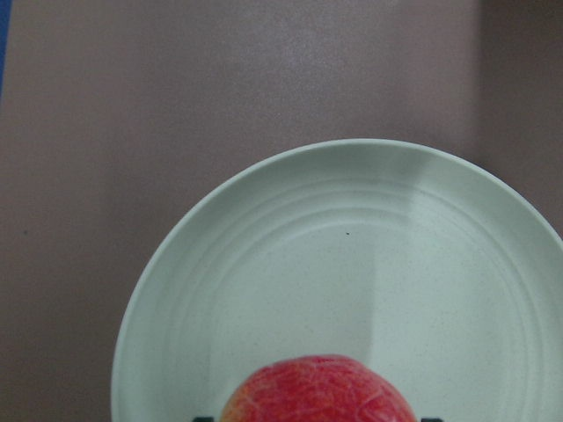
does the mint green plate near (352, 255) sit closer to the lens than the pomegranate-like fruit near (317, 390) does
no
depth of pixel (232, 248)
20.0 centimeters
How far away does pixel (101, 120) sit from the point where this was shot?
21.4 centimeters
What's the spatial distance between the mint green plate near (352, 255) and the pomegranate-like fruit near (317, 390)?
7.0 centimeters
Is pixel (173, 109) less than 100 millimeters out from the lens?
no
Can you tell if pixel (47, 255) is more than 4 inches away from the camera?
yes
